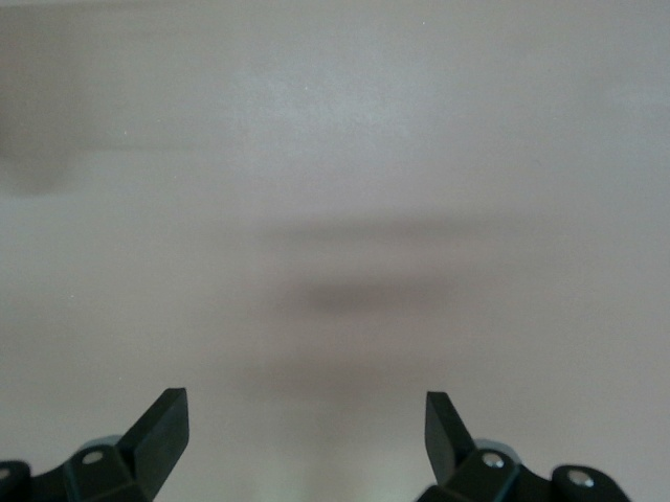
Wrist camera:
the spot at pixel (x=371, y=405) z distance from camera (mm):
592
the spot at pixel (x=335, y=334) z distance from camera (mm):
570
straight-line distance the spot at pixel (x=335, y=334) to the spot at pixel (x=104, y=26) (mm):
490
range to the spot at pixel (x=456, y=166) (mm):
516
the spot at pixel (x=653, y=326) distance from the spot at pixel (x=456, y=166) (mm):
355
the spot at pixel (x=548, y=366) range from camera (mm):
570
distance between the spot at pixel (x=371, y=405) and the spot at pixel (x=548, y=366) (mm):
258
